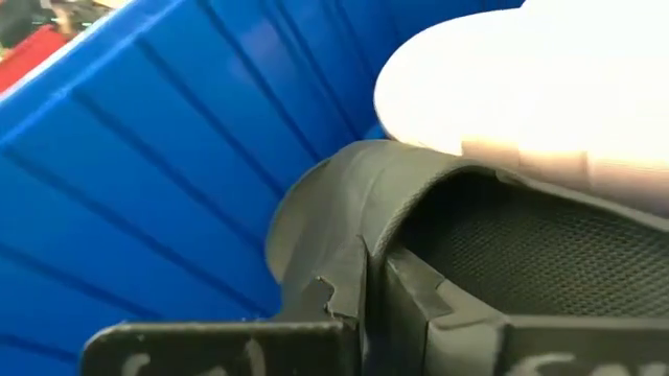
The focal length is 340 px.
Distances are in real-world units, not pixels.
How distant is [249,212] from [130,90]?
0.084 metres

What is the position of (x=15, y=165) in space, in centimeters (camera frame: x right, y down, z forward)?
(-12.2, -1.0, 12.7)

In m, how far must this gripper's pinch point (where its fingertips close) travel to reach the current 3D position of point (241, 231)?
0.106

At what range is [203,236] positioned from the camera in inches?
7.09

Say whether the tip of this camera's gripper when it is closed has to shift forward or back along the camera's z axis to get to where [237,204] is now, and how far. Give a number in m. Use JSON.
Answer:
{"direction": "forward", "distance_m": 0.077}

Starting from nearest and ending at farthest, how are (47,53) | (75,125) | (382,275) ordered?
1. (382,275)
2. (75,125)
3. (47,53)

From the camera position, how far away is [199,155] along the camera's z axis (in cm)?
16.6

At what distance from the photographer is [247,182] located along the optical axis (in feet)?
0.608

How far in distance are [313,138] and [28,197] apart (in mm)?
133

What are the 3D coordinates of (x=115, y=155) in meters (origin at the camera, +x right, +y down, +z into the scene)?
(-0.095, -0.016, 0.144)

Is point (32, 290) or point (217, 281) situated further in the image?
point (217, 281)

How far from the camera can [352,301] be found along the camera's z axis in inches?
2.52

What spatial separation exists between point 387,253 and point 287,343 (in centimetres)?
5.7

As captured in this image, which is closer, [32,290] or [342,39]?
[32,290]

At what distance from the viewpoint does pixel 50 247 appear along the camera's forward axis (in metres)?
0.141

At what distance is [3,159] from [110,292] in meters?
0.072

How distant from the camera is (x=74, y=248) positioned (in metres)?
0.146

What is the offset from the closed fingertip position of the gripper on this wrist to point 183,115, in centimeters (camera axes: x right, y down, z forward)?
(-8.1, -5.4, 4.6)

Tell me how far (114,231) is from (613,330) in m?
0.176

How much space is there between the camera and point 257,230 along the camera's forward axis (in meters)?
0.200

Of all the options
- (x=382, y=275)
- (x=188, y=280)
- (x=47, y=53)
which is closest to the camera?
(x=382, y=275)

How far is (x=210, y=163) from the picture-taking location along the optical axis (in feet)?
0.559

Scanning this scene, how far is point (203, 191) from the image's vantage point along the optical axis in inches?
6.79

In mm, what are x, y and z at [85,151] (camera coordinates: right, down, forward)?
(-104, -16, 138)

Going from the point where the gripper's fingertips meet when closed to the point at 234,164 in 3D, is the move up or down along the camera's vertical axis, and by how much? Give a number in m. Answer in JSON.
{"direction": "up", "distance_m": 0.033}

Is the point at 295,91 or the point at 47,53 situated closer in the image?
the point at 295,91

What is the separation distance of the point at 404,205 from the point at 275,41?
0.124 meters
